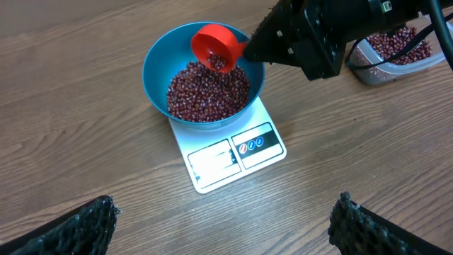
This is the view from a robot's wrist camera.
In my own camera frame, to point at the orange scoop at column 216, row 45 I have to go up.
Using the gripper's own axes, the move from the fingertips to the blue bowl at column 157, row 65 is 4.1 inches left, 0.2 inches up and 10.9 inches forward.
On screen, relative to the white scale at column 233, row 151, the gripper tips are lower.
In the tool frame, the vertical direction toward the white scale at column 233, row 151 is down.
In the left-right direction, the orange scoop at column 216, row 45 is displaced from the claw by 0.6 inches left.
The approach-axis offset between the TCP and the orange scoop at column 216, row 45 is 9.1 inches.
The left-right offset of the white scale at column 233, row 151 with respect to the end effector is 0.4 inches right.
